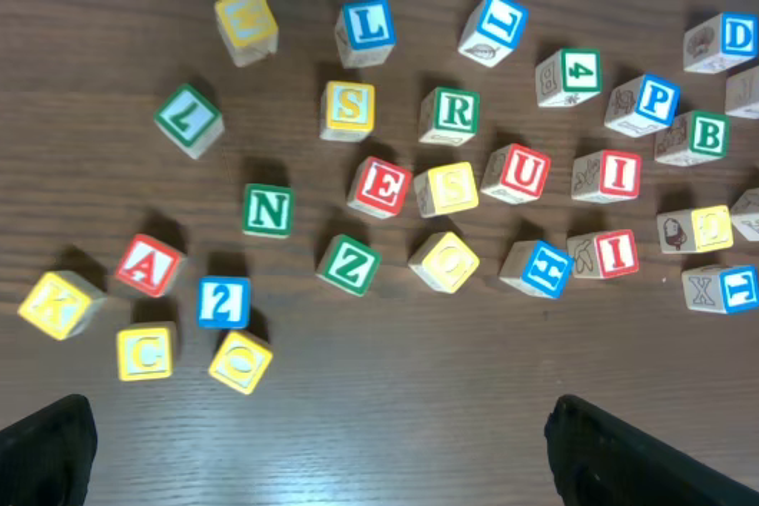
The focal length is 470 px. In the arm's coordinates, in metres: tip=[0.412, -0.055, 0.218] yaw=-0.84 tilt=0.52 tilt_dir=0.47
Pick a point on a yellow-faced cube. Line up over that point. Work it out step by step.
Yellow-faced cube: pixel (242, 360)
Where the gripper would land: (266, 322)
Offset right in the image ~ -0.015 m
Offset up in the image ~ -0.020 m
Image right, in the arm's axes = (cos(yaw), sin(yaw)) = (cos(-0.84), sin(-0.84)) = (0.667, -0.745)
Image up, in the arm's axes = (-sin(yaw), cos(yaw)) = (0.745, 0.667)
Move = offset right * image right + offset up * image up = -0.015 * (0.667, -0.745) + (-0.020) * (0.745, 0.667) = (-0.025, -0.002) m
New position = tip + move = (0.412, -0.055) + (-0.025, -0.002) = (0.387, -0.057) m
Length of the move = sqrt((-0.025)**2 + (-0.002)**2) = 0.025 m
Already lined up (within 0.02 m)? 0.025 >= 0.02, so no
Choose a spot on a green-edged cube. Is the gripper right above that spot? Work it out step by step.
Green-edged cube: pixel (267, 199)
Where the gripper would land: (266, 322)
Offset right in the image ~ -0.001 m
Offset up in the image ~ 0.078 m
Image right, in the arm's axes = (cos(yaw), sin(yaw)) = (cos(-0.84), sin(-0.84)) = (0.667, -0.745)
Image up, in the arm's axes = (-sin(yaw), cos(yaw)) = (0.745, 0.667)
Move = offset right * image right + offset up * image up = -0.001 * (0.667, -0.745) + 0.078 * (0.745, 0.667) = (0.057, 0.053) m
New position = tip + move = (0.412, -0.055) + (0.057, 0.053) = (0.469, -0.002) m
Length of the move = sqrt(0.057**2 + 0.053**2) = 0.078 m
Lined up (within 0.02 m)? 0.078 >= 0.02, so no
